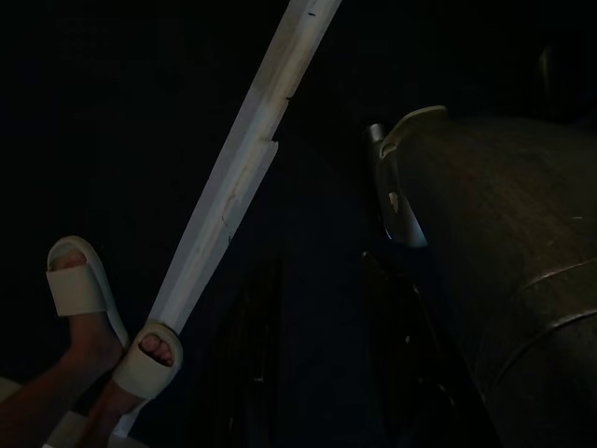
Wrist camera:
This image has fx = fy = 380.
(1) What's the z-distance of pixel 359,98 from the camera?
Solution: The camera sees pixel 359,98 at a depth of 54.1 centimeters.
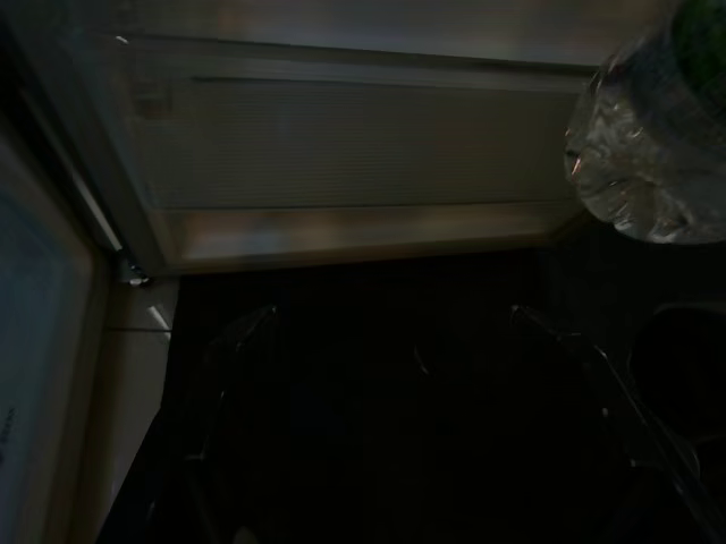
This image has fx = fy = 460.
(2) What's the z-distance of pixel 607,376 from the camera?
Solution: The camera sees pixel 607,376 at a depth of 7.7 centimeters.
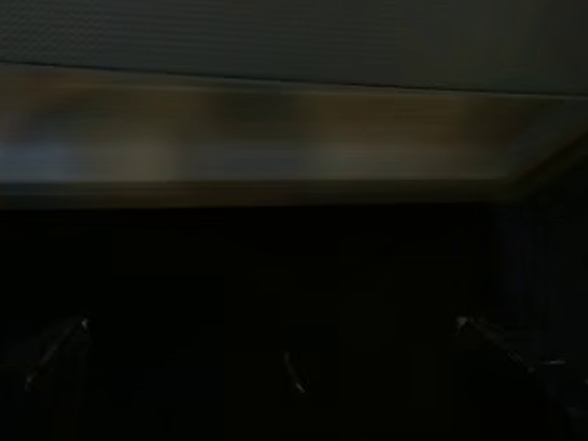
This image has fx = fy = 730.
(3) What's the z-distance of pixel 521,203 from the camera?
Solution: The camera sees pixel 521,203 at a depth of 68.2 centimeters.
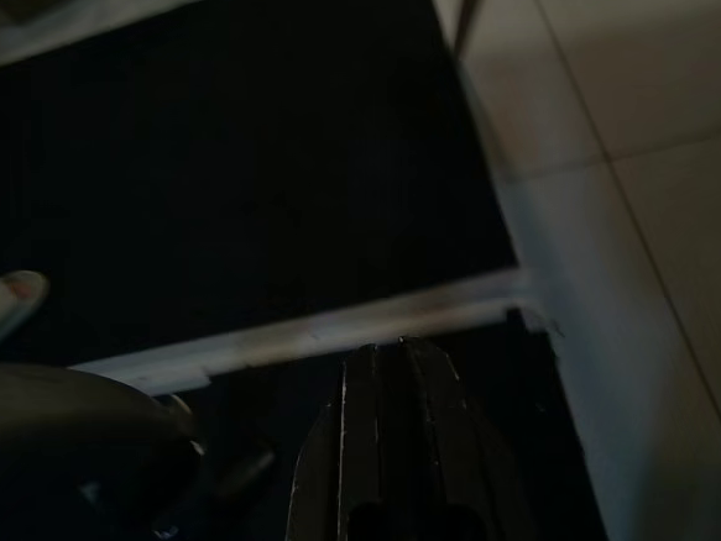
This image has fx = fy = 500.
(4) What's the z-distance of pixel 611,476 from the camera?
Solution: The camera sees pixel 611,476 at a depth of 59.6 centimeters.
